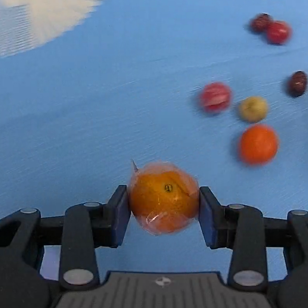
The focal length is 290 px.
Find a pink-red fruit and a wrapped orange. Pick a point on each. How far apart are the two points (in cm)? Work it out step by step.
Pink-red fruit: at (214, 98), depth ≈ 27.7 cm
Wrapped orange: at (164, 201), depth ≈ 12.1 cm
Gap in the image plane ≈ 7.5 cm
Depth gap = 27.7 − 12.1 = 15.6 cm
Distance = √(gap in the image plane² + depth gap²) = √(7.5² + 15.6²) = 17.3 cm
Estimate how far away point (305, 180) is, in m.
0.25
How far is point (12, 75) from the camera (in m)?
0.32
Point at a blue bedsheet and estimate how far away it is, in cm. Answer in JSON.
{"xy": [57, 115], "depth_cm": 29.2}
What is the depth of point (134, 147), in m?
0.27
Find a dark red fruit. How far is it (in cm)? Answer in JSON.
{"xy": [298, 83], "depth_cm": 28.8}
